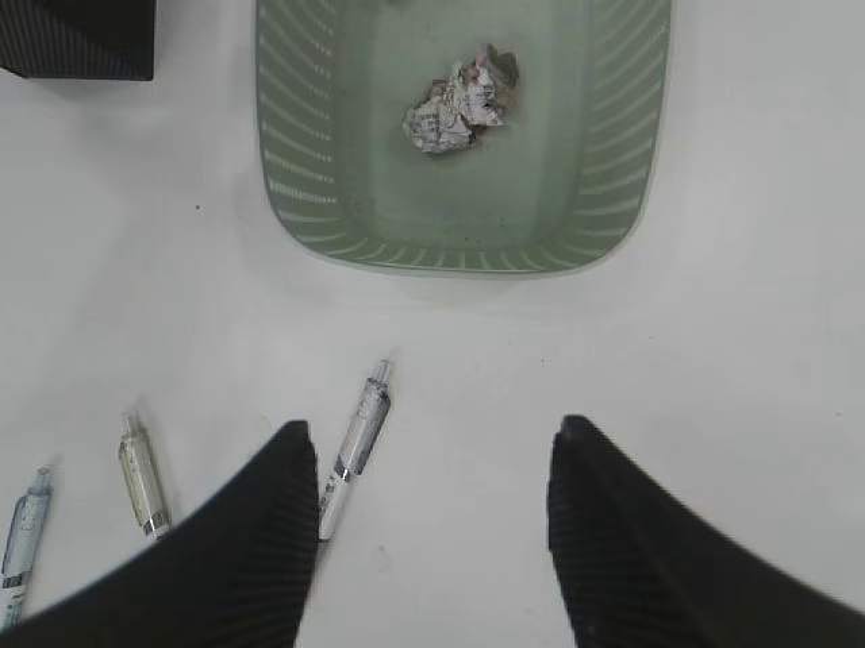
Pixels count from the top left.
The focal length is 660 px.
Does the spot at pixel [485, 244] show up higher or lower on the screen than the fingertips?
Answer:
The spot at pixel [485, 244] is higher in the image.
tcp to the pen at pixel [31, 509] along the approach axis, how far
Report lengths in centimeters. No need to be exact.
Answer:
Around 17 cm to go.
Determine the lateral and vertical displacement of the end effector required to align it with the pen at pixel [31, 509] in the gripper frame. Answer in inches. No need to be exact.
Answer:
The gripper should go 8 in left and 7 in down.
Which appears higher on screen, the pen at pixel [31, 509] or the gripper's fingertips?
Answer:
In the picture, the gripper's fingertips appear higher than the pen at pixel [31, 509].
